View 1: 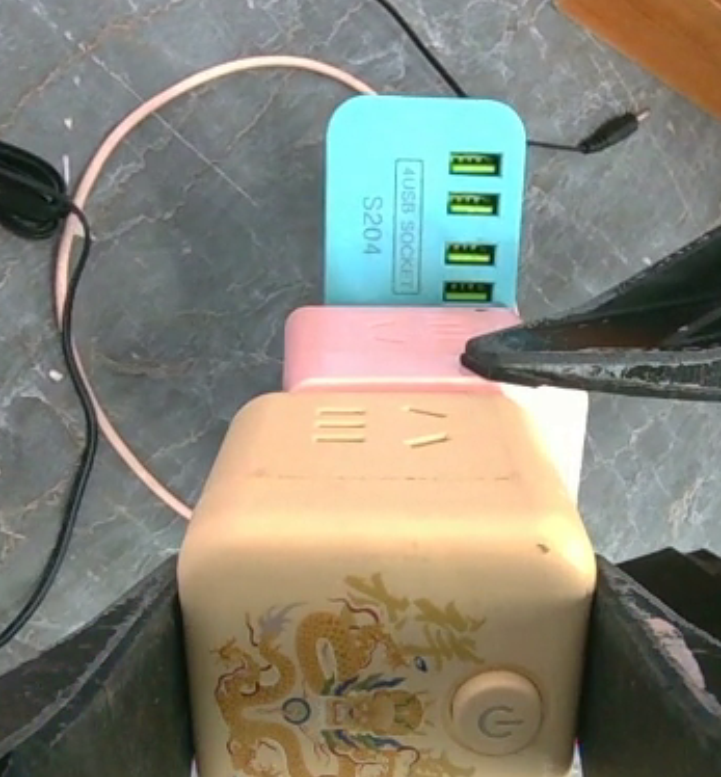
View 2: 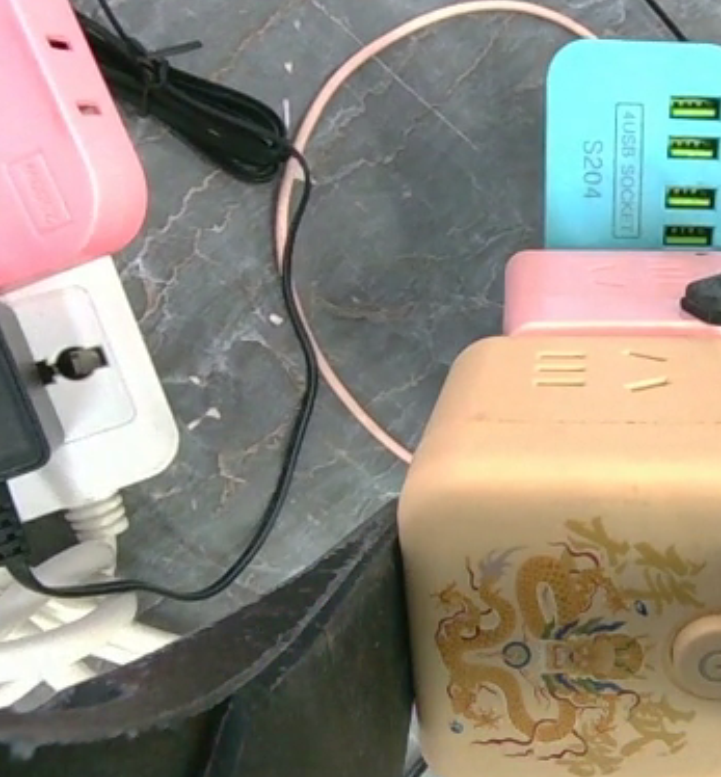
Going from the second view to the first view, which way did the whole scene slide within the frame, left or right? Left
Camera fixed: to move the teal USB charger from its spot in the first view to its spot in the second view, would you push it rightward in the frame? Yes
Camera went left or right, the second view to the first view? Right
